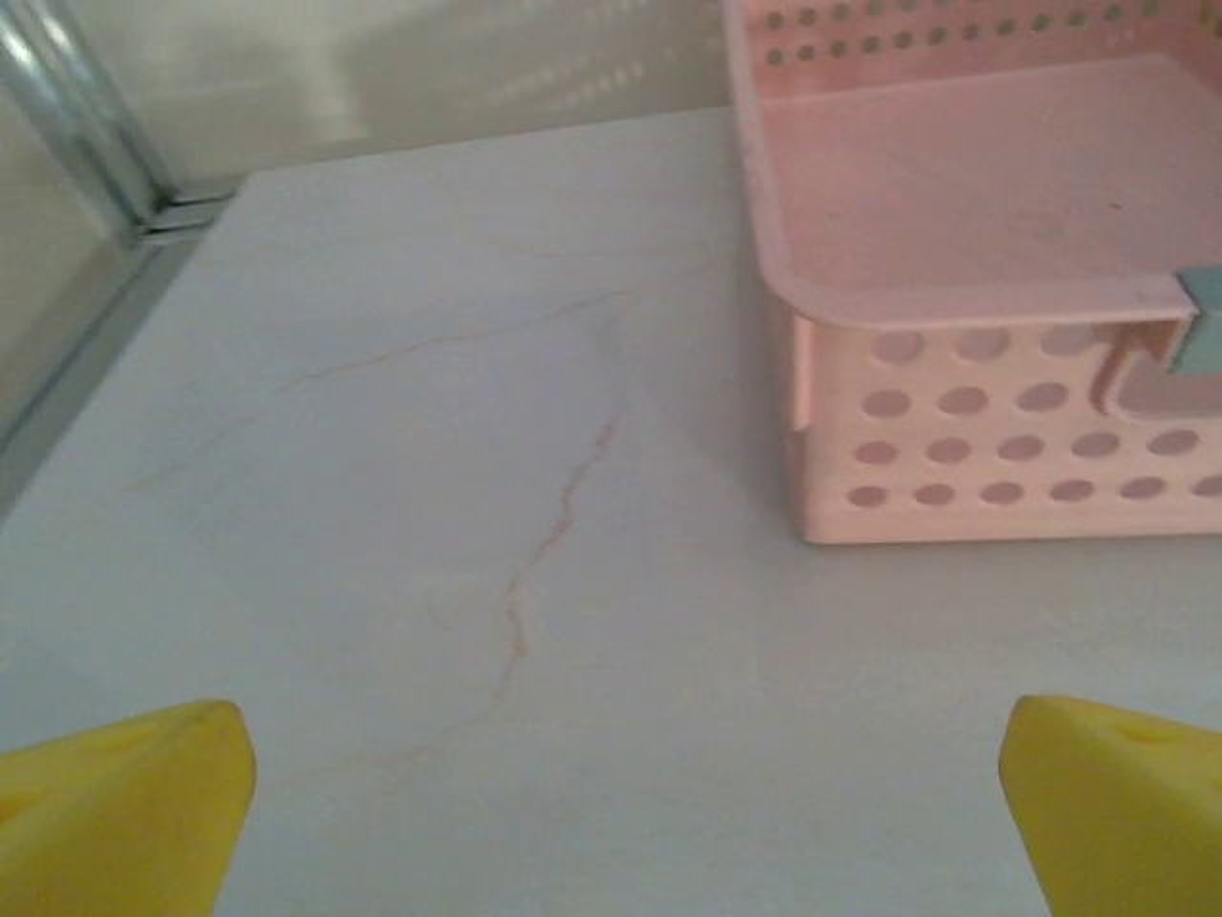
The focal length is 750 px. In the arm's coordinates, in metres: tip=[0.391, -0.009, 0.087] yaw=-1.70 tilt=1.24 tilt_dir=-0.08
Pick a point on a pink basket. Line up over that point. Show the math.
Pink basket: pixel (986, 180)
Going straight down, the gripper lands at: (671, 899)
Offset right in the image ≈ 0.136 m
Offset up in the image ≈ 0.240 m
Image right, in the arm's axes = (cos(yaw), sin(yaw)) = (cos(-1.70), sin(-1.70)) = (-0.129, -0.992)
Image up, in the arm's axes = (-sin(yaw), cos(yaw)) = (0.992, -0.129)
Move = offset right × image right + offset up × image up = 0.136 × (-0.129, -0.992) + 0.240 × (0.992, -0.129) = (0.221, -0.166) m
Target = tip + move = (0.391, -0.009) + (0.221, -0.166) = (0.612, -0.175) m
Length of the move = √(0.221² + (-0.166)²) = 0.276 m
Already lined up (within 0.02 m)? 0.276 ≥ 0.02, so no
